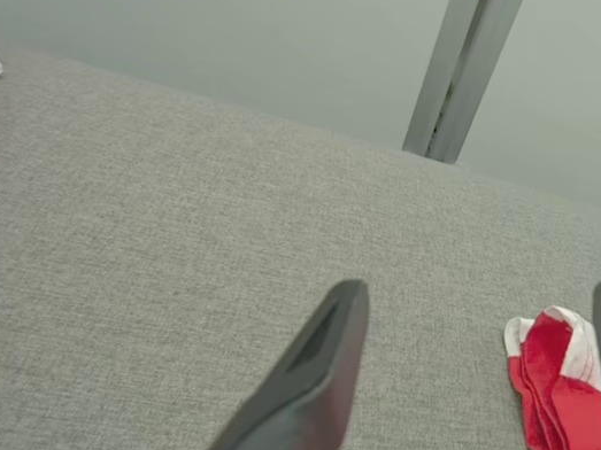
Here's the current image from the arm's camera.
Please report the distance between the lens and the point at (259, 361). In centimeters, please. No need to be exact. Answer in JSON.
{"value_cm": 22}
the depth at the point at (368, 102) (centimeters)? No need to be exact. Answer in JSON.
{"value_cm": 71}
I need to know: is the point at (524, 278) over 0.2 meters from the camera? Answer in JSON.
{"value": true}
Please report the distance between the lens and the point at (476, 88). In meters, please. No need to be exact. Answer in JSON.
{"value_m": 0.69}
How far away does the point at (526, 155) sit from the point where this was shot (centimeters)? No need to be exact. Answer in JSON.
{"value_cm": 73}
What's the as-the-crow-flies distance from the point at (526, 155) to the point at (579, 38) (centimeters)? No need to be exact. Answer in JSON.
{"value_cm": 16}
